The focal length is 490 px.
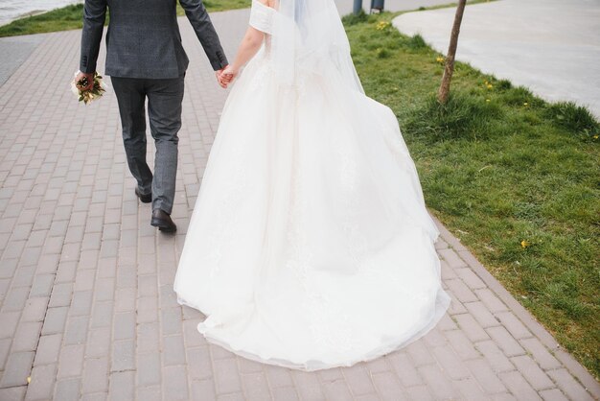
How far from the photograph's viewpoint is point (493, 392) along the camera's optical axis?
2.62m

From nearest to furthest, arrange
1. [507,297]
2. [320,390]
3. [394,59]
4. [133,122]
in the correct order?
[320,390] → [507,297] → [133,122] → [394,59]

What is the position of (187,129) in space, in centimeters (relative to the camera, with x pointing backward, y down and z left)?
(-597, -87, 137)

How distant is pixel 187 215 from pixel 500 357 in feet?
8.65

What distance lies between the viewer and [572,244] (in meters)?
3.82

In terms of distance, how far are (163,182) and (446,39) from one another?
281 inches

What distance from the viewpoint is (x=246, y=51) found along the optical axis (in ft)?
10.5

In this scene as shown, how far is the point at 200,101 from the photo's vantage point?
698 cm

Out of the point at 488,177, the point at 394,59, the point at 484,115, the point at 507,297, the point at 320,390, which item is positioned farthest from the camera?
the point at 394,59

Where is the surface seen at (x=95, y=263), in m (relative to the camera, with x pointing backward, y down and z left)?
(-3.59, 0.46, 1.49)

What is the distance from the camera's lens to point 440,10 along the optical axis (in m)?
12.0

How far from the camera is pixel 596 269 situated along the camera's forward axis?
3.57 m

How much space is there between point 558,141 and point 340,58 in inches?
124

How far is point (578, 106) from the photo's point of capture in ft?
19.2

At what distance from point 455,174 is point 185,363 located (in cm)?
320

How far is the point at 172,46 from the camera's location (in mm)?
3545

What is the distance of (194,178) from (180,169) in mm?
278

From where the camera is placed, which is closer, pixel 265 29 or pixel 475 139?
pixel 265 29

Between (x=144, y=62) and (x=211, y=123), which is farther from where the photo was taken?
(x=211, y=123)

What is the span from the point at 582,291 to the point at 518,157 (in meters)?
1.98

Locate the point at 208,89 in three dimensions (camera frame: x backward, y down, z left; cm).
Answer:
(-750, -169, 140)

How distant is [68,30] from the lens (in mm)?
11438

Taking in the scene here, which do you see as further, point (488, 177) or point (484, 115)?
point (484, 115)
